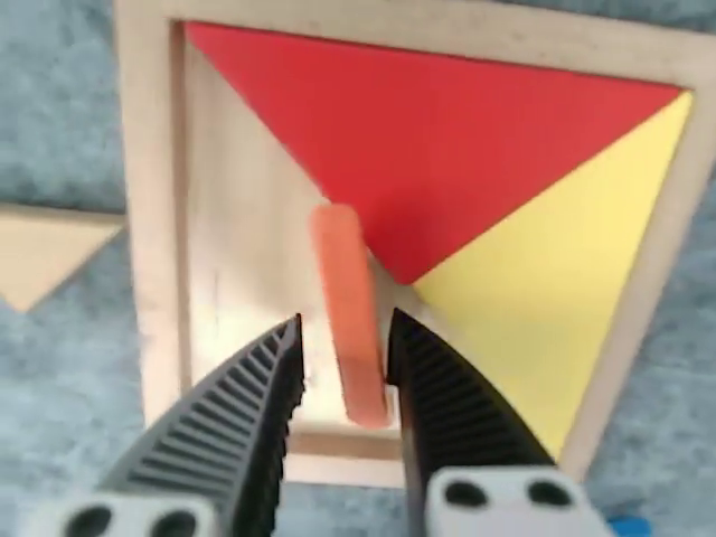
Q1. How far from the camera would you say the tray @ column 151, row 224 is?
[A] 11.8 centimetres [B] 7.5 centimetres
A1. [A]

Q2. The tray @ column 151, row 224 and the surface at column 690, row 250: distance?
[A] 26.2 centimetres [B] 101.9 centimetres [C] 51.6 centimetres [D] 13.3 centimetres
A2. [D]

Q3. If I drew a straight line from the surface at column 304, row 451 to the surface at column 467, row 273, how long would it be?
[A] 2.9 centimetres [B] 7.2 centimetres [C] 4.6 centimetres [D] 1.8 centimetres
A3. [B]

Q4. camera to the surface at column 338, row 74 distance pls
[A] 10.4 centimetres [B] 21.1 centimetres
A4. [A]

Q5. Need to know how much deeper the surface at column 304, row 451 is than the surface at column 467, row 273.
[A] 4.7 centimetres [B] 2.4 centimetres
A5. [B]

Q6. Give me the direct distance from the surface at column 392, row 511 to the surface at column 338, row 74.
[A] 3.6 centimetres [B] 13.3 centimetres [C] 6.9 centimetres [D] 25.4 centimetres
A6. [B]

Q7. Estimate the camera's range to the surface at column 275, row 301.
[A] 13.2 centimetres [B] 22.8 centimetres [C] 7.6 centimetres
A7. [A]

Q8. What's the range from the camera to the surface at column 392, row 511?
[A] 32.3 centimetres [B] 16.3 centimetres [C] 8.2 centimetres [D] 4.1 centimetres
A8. [B]

